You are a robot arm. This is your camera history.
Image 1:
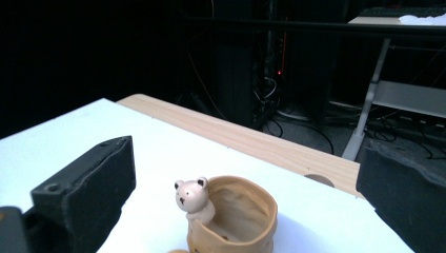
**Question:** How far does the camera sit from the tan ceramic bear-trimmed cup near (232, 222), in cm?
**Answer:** Around 25.3 cm.

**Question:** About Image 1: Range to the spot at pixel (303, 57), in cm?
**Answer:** Around 144.4 cm.

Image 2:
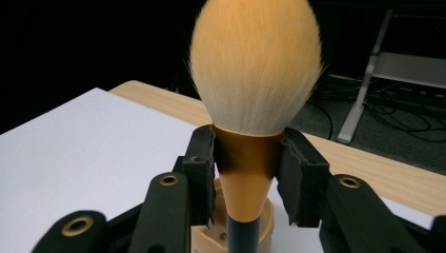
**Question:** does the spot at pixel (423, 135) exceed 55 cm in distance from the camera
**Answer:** Yep.

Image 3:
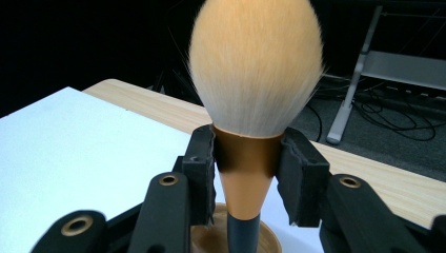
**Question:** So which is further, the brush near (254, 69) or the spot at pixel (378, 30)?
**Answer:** The spot at pixel (378, 30).

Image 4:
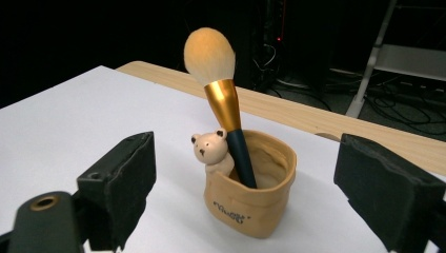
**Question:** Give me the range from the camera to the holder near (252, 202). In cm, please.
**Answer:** Around 17.8 cm.

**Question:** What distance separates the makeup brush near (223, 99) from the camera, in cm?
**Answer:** Around 20.0 cm.

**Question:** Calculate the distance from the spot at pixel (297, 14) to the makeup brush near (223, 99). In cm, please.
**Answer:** Around 144.5 cm.

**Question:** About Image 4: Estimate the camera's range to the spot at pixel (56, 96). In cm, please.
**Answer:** Around 46.6 cm.

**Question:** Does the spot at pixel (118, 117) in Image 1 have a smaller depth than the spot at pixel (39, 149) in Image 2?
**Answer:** Nope.

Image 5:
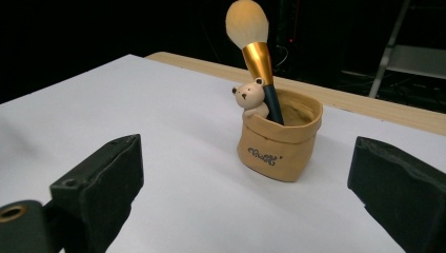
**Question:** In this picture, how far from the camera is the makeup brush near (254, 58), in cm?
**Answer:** Around 23.6 cm.

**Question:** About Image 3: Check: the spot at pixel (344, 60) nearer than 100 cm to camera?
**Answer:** Nope.

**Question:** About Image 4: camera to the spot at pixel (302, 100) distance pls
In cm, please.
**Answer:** Around 154.4 cm.

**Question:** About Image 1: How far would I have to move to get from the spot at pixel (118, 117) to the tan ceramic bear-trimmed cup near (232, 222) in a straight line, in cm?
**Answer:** Around 37.3 cm.

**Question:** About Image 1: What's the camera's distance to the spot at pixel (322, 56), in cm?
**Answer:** Around 129.0 cm.

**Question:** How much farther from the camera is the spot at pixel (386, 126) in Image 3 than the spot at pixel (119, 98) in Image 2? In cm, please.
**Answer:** 80.8 cm.

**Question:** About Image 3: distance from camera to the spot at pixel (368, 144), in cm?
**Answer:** Around 124.1 cm.

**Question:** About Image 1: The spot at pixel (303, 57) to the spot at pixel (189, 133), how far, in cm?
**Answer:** Around 124.6 cm.

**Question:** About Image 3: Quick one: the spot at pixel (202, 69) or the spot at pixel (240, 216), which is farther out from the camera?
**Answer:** The spot at pixel (240, 216).

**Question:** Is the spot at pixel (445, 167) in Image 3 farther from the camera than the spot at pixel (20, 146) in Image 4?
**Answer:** Yep.

